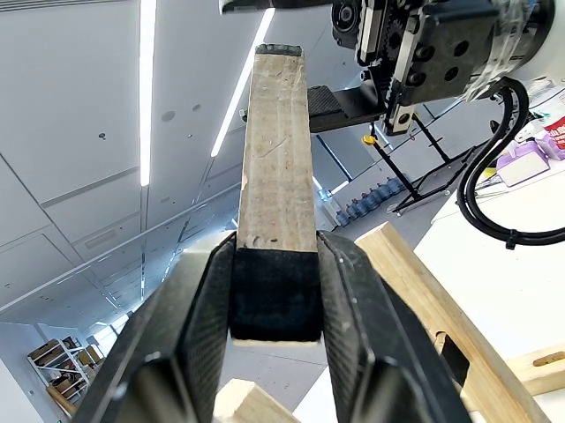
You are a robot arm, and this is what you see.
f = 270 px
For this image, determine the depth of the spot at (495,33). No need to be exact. It's roughly 14 cm from the lens.
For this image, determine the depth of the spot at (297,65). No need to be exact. It's roughly 14 cm from the lens.
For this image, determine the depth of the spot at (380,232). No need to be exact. It's roughly 22 cm from the lens.
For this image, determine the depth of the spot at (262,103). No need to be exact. It's roughly 13 cm from the lens.
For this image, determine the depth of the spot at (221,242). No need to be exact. It's roughly 8 cm from the lens.
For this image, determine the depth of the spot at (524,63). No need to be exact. It's roughly 16 cm from the lens.
